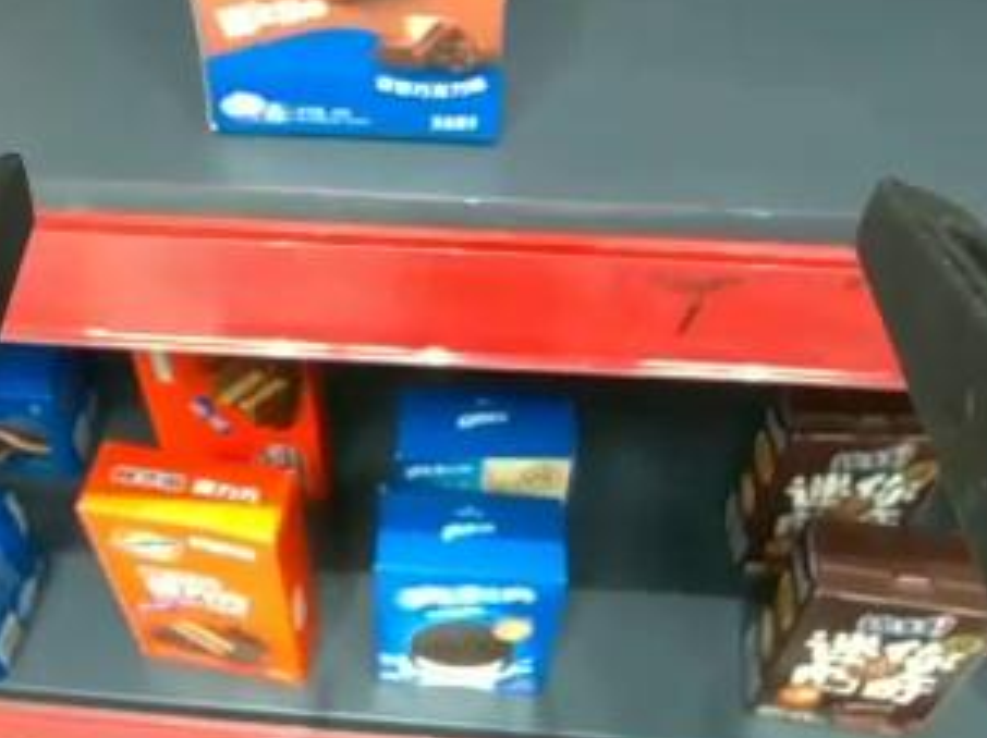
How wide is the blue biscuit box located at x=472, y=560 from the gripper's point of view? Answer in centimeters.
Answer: 9.7
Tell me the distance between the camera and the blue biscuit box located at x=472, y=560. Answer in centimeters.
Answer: 55.5
